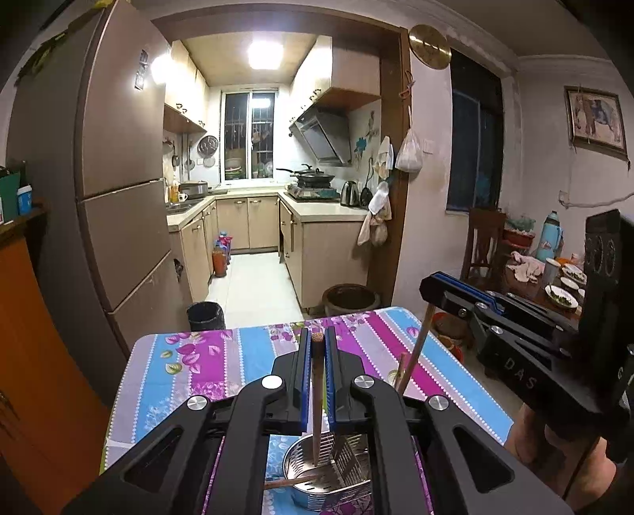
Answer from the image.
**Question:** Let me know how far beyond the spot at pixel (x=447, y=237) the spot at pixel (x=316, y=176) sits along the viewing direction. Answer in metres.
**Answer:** 0.48 m

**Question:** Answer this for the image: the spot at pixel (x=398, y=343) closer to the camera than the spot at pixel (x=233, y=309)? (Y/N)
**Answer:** Y

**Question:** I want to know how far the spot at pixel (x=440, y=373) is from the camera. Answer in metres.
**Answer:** 0.46 m

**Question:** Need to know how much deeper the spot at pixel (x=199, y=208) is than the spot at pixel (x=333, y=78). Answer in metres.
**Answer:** 0.74 m

